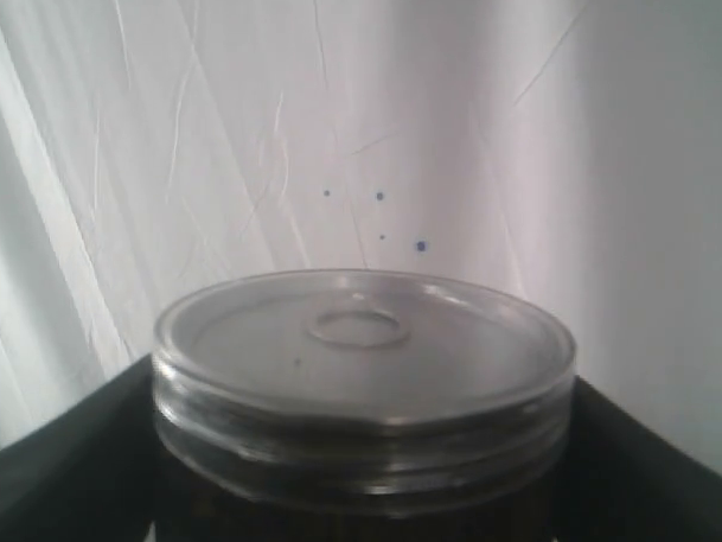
What's the straight distance from the spot at pixel x=717, y=184 over to the spot at pixel x=195, y=185 in millimetres? Return JSON.
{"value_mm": 489}

What's the straight distance from the spot at pixel x=466, y=100 over to the spot at pixel x=425, y=197 in millimetres? Return JSON.
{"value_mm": 93}

What's the straight distance from the spot at pixel x=185, y=280 over to the spot at pixel x=547, y=193 in millimetres? Return JSON.
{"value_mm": 421}

Work out how far the spot at pixel x=466, y=100 is from the camera's viewpoint. Answer in millimetres. Return JSON.
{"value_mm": 482}

Does the spot at pixel x=547, y=193 appear deeper in the image than the spot at pixel x=185, y=280? Return JSON.
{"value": false}

i need the depth for the spot at pixel x=343, y=212
Answer in millimetres. Return JSON.
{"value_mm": 569}

Please tell me the depth of the spot at pixel x=195, y=185 as seen from the camera. Answer in millimetres. Return JSON.
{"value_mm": 637}

